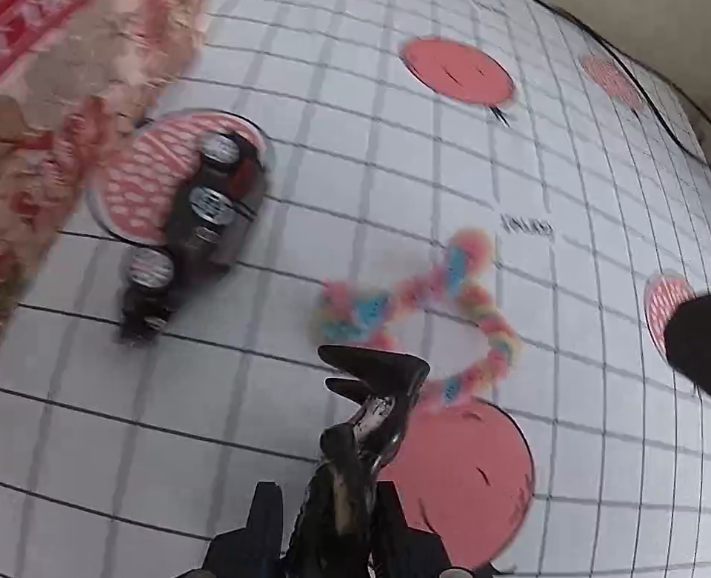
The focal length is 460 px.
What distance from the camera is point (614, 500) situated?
0.165 meters

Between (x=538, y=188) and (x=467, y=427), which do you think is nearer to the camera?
(x=467, y=427)

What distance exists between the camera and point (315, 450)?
0.459ft

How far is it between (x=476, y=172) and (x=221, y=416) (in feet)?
0.527

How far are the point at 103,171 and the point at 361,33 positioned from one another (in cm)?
16.6

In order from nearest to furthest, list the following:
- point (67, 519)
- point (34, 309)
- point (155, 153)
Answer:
point (67, 519), point (34, 309), point (155, 153)

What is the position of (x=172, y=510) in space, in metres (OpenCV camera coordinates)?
(-0.057, 0.067, 0.120)

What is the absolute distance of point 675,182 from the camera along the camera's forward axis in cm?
29.0

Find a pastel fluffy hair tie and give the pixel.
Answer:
(441, 307)

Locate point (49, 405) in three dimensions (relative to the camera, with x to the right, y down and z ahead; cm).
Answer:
(-10.0, 3.4, 12.1)

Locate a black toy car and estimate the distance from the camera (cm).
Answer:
(197, 218), 14.0 cm

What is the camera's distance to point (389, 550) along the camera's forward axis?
8.2 cm

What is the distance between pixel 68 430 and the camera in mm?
120

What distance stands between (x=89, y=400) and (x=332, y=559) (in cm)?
9.4

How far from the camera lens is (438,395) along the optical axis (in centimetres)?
16.0

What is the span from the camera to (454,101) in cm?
23.3

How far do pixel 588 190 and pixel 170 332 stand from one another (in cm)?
23.1

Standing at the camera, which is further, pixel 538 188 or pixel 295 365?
pixel 538 188

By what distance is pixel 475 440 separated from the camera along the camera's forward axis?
0.157 meters
